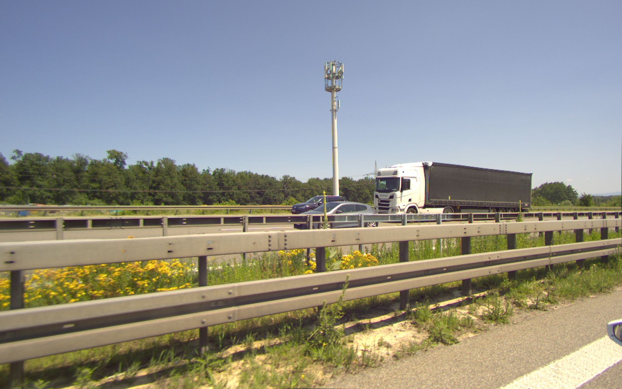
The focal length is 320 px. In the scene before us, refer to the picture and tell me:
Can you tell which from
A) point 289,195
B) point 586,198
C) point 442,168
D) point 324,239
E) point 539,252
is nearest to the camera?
point 324,239

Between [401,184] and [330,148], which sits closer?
[401,184]

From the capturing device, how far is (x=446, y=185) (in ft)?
77.3

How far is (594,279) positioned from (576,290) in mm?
717

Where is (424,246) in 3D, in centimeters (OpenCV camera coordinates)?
(247, 107, 712)

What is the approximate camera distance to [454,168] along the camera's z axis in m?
23.8

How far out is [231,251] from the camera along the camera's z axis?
9.59 feet

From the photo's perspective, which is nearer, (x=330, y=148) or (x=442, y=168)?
(x=442, y=168)

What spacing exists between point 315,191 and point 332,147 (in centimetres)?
7357

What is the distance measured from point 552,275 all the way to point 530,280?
3.52 ft

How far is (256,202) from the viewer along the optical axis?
109 ft

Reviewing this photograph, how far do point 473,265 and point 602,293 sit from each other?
2644 mm

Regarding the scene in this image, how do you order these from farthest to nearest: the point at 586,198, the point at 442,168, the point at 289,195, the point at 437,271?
the point at 586,198 > the point at 289,195 > the point at 442,168 > the point at 437,271

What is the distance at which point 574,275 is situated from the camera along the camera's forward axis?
5.53 metres

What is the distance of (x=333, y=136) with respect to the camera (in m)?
78.2

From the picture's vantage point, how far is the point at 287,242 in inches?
129

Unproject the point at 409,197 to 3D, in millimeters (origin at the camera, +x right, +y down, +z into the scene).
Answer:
(6517, 69, 21617)

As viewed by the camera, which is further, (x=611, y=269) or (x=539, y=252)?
(x=611, y=269)

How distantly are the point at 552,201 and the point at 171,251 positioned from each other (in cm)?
7605

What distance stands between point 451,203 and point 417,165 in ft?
15.5

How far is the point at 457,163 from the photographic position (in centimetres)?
2379

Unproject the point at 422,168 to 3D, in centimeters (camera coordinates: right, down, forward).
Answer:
(757, -191, 2211)

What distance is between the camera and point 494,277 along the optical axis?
225 inches
